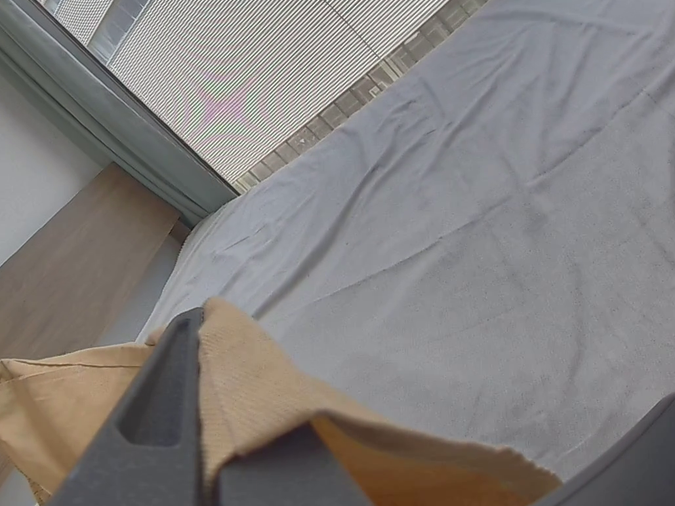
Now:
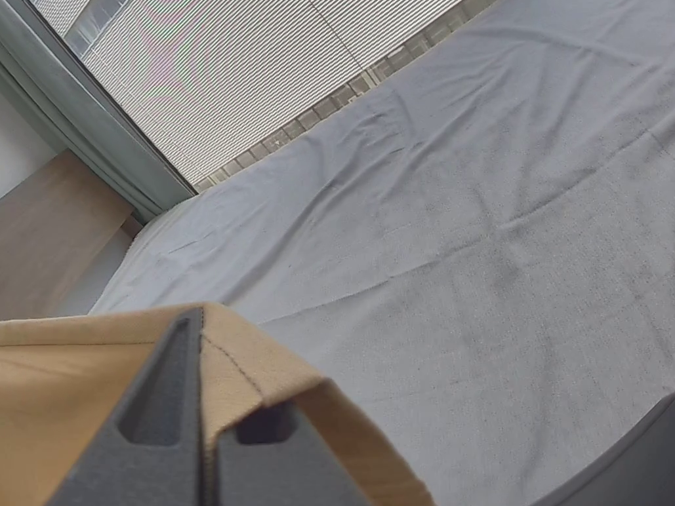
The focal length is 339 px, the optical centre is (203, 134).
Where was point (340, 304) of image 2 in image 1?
[398, 266]
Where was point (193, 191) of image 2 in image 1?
[236, 191]
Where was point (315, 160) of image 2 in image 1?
[355, 150]
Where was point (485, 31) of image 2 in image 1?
[499, 14]
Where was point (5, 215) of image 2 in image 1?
[62, 229]
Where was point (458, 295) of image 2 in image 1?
[498, 243]
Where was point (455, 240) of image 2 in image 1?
[491, 199]
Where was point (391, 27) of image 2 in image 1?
[411, 18]
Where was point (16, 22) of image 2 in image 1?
[53, 46]
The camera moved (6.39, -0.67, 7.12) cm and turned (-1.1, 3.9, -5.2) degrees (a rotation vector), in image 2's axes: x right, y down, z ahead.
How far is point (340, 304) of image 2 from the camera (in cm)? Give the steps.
Same point in image 1: (398, 266)
Lens distortion: too large to triangulate
Depth by eye ≈ 38.8 cm
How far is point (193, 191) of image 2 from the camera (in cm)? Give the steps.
Same point in image 1: (236, 191)
Lens distortion: small
Without the rotation = (236, 191) rotated by (1.1, -3.9, 5.2) degrees = (208, 186)
Disparity in x = 208 - 193 = 15 px
Pixels from centre = 208 - 203 = 5 px
Depth = (focal length * move right - pixels from centre * move ahead) / disparity = (339 * 6.39 - 5 * 7.12) / 15 = (2166.21 - 35.6) / 15 = 2130.61 / 15 = 142.0 cm
